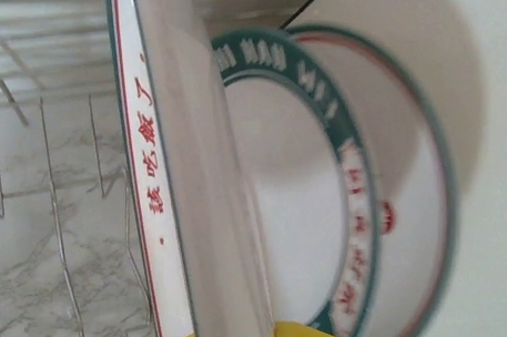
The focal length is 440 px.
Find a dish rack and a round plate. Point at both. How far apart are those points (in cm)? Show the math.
Dish rack: pixel (27, 285), depth ≈ 27.8 cm
Round plate: pixel (398, 124), depth ≈ 18.3 cm
Offset in the image plane ≈ 22.7 cm
Depth offset = 27.8 − 18.3 = 9.5 cm
Straight-line distance = √(offset in the image plane² + depth offset²) = √(22.7² + 9.5²) = 24.6 cm
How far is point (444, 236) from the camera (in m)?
0.169
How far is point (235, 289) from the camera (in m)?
0.062
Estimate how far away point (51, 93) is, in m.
0.313
